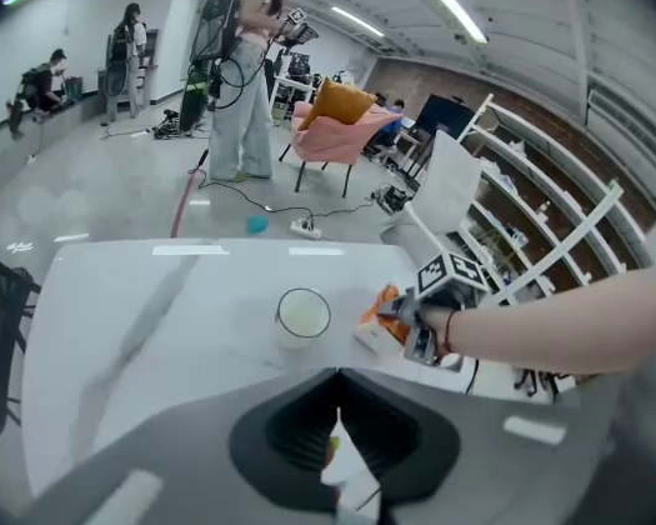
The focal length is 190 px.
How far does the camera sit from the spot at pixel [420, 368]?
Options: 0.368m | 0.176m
0.368m
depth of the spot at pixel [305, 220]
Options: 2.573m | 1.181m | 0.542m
1.181m
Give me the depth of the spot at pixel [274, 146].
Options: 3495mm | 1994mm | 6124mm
1994mm
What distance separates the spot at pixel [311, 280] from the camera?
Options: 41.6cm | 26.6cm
41.6cm
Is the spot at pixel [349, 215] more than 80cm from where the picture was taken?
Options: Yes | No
Yes
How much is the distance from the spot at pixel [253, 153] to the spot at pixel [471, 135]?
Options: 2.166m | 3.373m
3.373m
